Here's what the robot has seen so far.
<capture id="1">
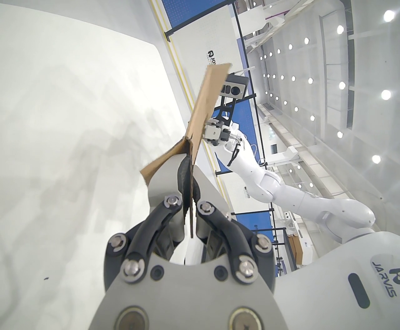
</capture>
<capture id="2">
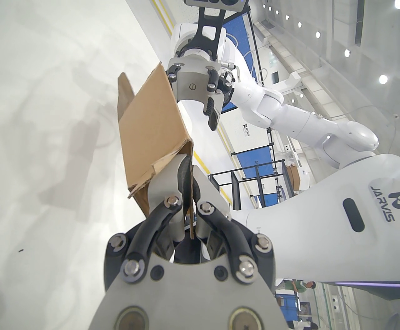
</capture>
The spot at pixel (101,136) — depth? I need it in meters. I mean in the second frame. Roughly 0.26 meters.
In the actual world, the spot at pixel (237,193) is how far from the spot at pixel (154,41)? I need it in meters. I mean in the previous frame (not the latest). Roughly 3.39 meters.
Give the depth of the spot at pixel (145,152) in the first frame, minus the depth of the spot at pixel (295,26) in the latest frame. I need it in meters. -3.90 meters.
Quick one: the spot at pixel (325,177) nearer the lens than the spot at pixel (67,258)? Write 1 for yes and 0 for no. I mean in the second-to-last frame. 0
